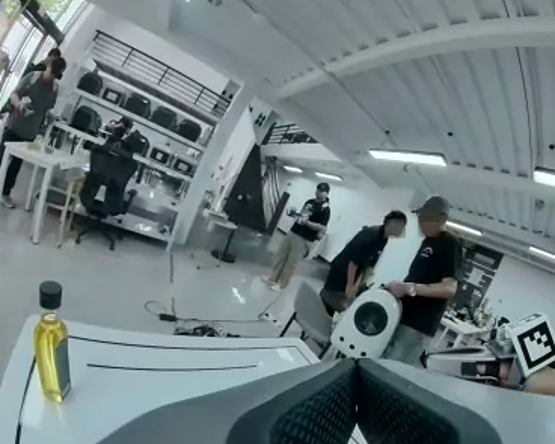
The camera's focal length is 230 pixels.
depth from camera for point (x=282, y=76)
(Unit: metres) A rough figure will do. Answer in a sentence.
It's about 3.5 metres away.
What's the straight distance from point (x=282, y=76) over to point (x=465, y=194) (metres)? A rough figure will do. Tell me briefly.
Looks like 3.9 metres.
how about point (x=397, y=252), is it farther than 3 metres from the camera
(yes/no)
Yes
please estimate depth for point (x=498, y=185)
(Unit: metres) A rough figure will do. Answer in a sentence.
I'd estimate 2.3 metres.
